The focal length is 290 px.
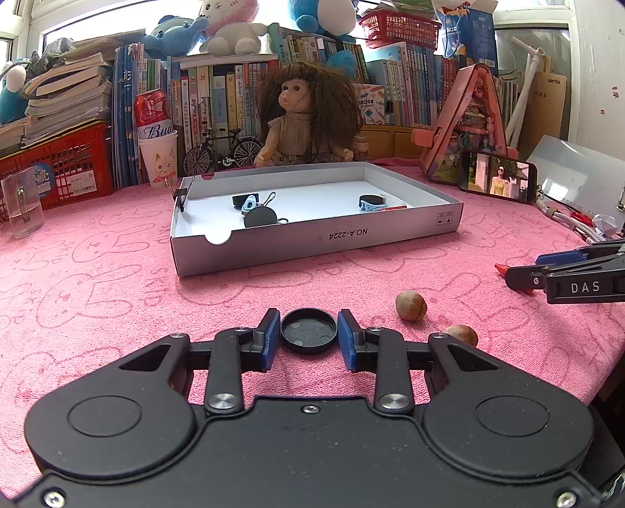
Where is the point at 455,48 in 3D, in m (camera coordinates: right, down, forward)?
(0.404, -0.556, 0.600)

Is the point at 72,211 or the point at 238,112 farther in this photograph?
the point at 238,112

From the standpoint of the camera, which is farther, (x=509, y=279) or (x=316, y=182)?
(x=316, y=182)

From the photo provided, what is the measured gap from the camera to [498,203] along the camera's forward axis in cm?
42.0

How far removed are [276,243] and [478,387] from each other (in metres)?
0.19

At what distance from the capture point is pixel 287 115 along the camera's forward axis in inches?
19.60

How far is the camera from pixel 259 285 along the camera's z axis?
21.1 cm

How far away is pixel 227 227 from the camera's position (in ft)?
0.98

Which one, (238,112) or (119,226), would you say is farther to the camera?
(238,112)

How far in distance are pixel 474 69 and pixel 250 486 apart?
1.921ft

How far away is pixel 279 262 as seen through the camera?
239 millimetres

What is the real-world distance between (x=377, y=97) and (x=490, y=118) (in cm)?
26.3

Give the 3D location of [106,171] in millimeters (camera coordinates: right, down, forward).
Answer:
(-395, -146, 448)

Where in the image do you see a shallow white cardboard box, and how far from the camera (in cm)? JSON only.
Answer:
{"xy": [313, 242], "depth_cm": 24.1}

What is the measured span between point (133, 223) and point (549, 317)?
1.468 feet

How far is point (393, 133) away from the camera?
2.063ft

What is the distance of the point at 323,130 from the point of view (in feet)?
1.59

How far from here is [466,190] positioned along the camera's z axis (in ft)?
1.51

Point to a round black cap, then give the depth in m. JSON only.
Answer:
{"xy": [309, 330], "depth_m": 0.159}
